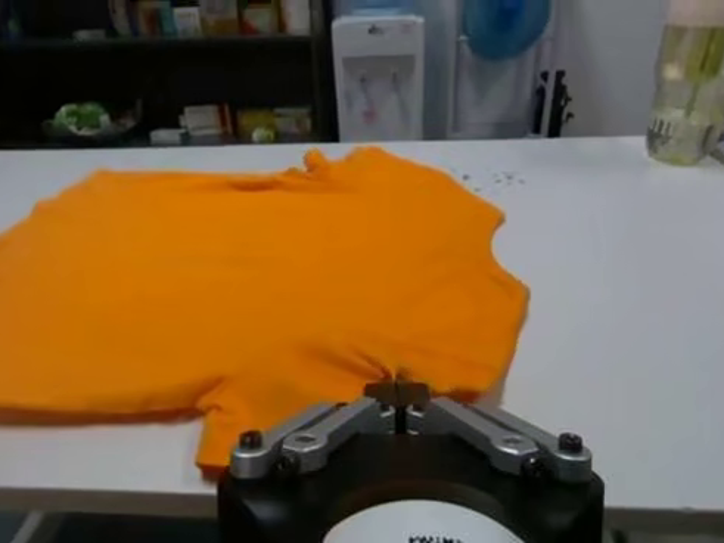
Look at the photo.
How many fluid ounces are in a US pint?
There are 16 US fluid ounces in a US pint.
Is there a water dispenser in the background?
Yes, a white water dispenser stands behind the table.
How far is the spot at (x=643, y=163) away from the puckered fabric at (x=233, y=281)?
54.6 cm
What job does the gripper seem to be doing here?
Handling or folding a shirt
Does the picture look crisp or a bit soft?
It looks a bit soft, with the background items lacking fine detail.
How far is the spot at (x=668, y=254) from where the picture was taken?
44.2 cm
